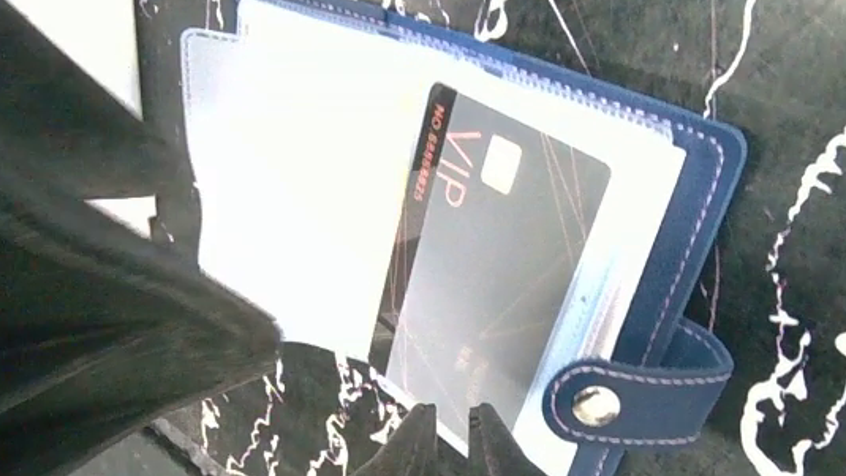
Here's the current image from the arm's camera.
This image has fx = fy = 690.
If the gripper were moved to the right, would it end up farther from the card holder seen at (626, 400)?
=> No
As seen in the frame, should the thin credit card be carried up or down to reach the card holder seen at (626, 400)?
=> Down
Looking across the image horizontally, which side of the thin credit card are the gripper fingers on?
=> Left
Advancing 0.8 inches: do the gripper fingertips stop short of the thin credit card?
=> Yes
